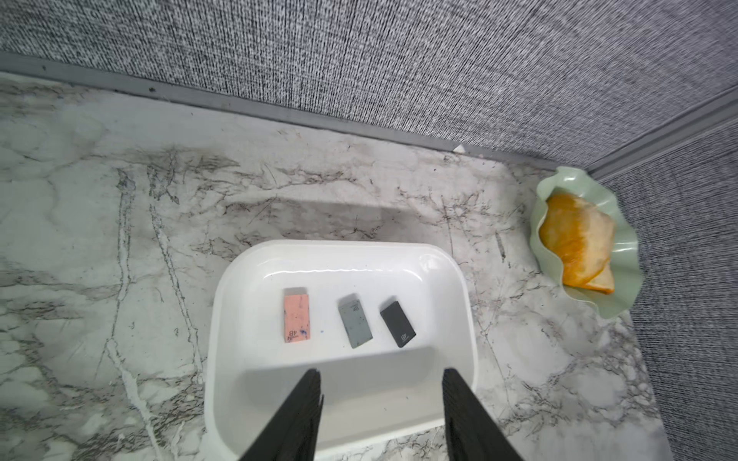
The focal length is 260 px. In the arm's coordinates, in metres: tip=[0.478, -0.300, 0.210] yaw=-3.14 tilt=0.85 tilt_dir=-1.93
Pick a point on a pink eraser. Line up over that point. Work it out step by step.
Pink eraser: at (296, 315)
Going straight down, the gripper lands at: (307, 344)
Gap right in the image ≈ -0.014 m
Gap up in the image ≈ 0.027 m
Image right, in the arm's axes = (cos(yaw), sin(yaw)) = (cos(-3.14), sin(-3.14)) = (-1.000, -0.002)
Image up, in the arm's axes = (-sin(yaw), cos(yaw)) = (0.002, -1.000)
Move = gap right * image right + gap up * image up = -0.014 * (-1.000, -0.002) + 0.027 * (0.002, -1.000) = (0.014, -0.027) m
Target = tip + move = (0.478, -0.300) + (0.014, -0.027) = (0.492, -0.327) m
Distance to move = sqrt(0.014^2 + (-0.027)^2) = 0.030 m
Lined up already (within 0.02 m)? 0.030 >= 0.02, so no
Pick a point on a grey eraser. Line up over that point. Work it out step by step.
Grey eraser: at (354, 321)
Going straight down, the gripper lands at: (307, 344)
Gap right in the image ≈ 0.048 m
Gap up in the image ≈ 0.021 m
Image right, in the arm's axes = (cos(yaw), sin(yaw)) = (cos(-3.14), sin(-3.14)) = (-1.000, -0.002)
Image up, in the arm's axes = (-sin(yaw), cos(yaw)) = (0.002, -1.000)
Move = gap right * image right + gap up * image up = 0.048 * (-1.000, -0.002) + 0.021 * (0.002, -1.000) = (-0.048, -0.021) m
Target = tip + move = (0.478, -0.300) + (-0.048, -0.021) = (0.430, -0.321) m
Distance to move = sqrt((-0.048)^2 + (-0.021)^2) = 0.052 m
Lined up already (within 0.02 m)? 0.052 >= 0.02, so no
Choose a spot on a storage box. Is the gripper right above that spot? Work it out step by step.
Storage box: at (217, 319)
Going straight down, the gripper lands at: (307, 344)
Gap right in the image ≈ -0.075 m
Gap up in the image ≈ 0.021 m
Image right, in the arm's axes = (cos(yaw), sin(yaw)) = (cos(-3.14), sin(-3.14)) = (-1.000, -0.002)
Image up, in the arm's axes = (-sin(yaw), cos(yaw)) = (0.002, -1.000)
Move = gap right * image right + gap up * image up = -0.075 * (-1.000, -0.002) + 0.021 * (0.002, -1.000) = (0.075, -0.021) m
Target = tip + move = (0.478, -0.300) + (0.075, -0.021) = (0.553, -0.321) m
Distance to move = sqrt(0.075^2 + (-0.021)^2) = 0.078 m
Lined up (within 0.02 m)? 0.078 >= 0.02, so no
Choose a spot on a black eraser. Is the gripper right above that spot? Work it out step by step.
Black eraser: at (397, 324)
Going straight down, the gripper lands at: (307, 344)
Gap right in the image ≈ 0.098 m
Gap up in the image ≈ 0.019 m
Image right, in the arm's axes = (cos(yaw), sin(yaw)) = (cos(-3.14), sin(-3.14)) = (-1.000, -0.002)
Image up, in the arm's axes = (-sin(yaw), cos(yaw)) = (0.002, -1.000)
Move = gap right * image right + gap up * image up = 0.098 * (-1.000, -0.002) + 0.019 * (0.002, -1.000) = (-0.098, -0.019) m
Target = tip + move = (0.478, -0.300) + (-0.098, -0.019) = (0.380, -0.319) m
Distance to move = sqrt((-0.098)^2 + (-0.019)^2) = 0.100 m
Lined up (within 0.02 m)? 0.100 >= 0.02, so no
